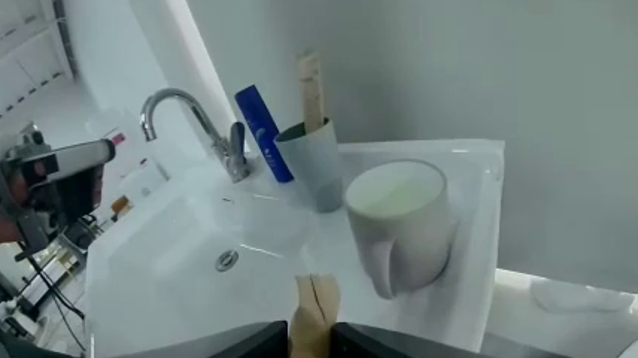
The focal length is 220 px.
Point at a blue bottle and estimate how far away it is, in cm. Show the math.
Pixel: (257, 114)
Endpoints: (244, 90), (290, 181)
Size in the image = sqrt((290 - 244)**2 + (181 - 90)**2) = 102 px
Actual size ~ 17.9 cm
Distance = focal length * actual size / size in the image = 220 * 17.9 / 102 = 38.6 cm
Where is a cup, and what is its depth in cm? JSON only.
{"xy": [312, 158], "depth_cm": 27.6}
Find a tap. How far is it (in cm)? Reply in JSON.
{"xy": [230, 151], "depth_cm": 47.5}
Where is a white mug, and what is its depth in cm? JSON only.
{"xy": [398, 206], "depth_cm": 14.7}
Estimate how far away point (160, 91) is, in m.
0.356
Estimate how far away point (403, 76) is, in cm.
34.8
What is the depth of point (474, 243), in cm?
17.3
